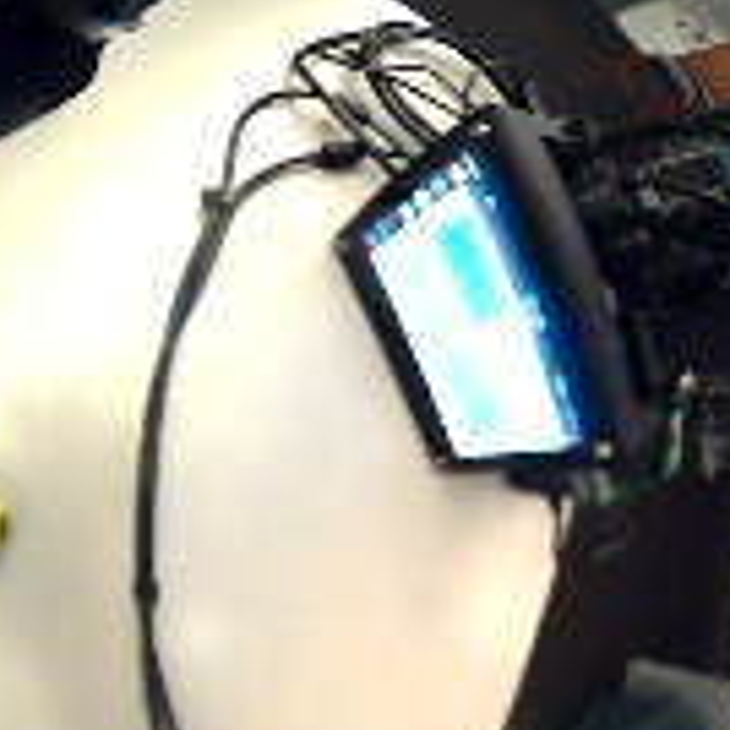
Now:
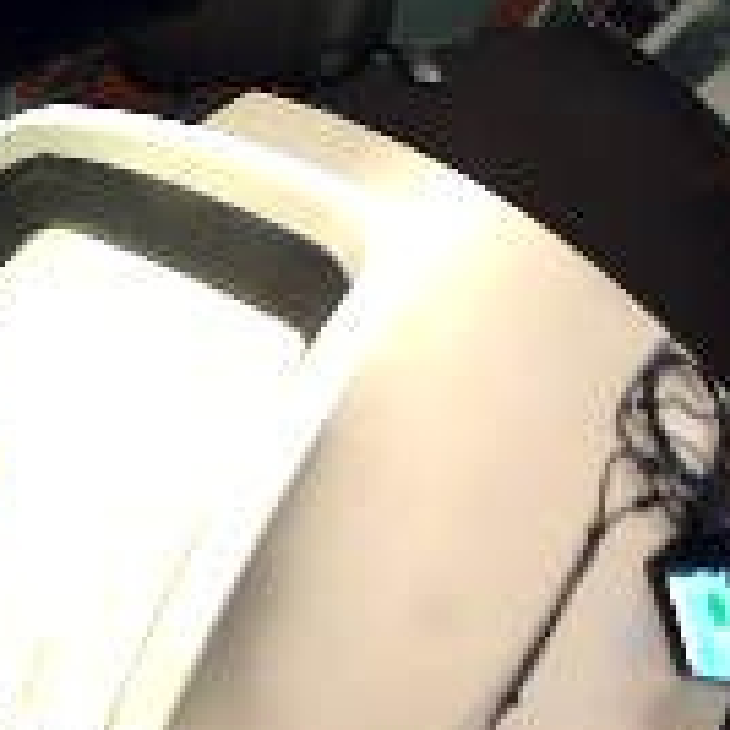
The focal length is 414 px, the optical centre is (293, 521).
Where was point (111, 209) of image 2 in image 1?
out of view
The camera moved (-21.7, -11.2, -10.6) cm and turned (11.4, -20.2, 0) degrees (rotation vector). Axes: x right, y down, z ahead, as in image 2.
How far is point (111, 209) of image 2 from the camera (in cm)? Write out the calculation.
Same point in image 1: out of view, so can't triangulate
Depth ~ 18.9 cm
